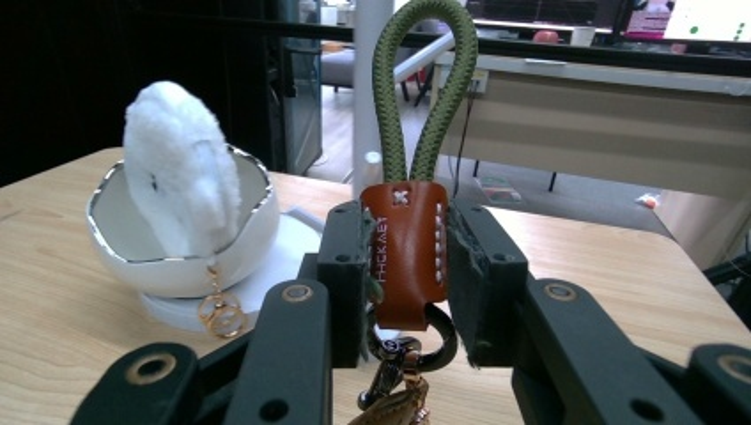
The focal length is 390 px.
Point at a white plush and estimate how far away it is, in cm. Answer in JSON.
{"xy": [181, 169], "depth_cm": 23.4}
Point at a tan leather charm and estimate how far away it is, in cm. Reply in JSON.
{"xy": [408, 204], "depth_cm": 9.5}
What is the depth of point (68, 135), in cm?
116.3
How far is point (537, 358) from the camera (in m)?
0.070
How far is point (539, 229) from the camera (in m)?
0.457
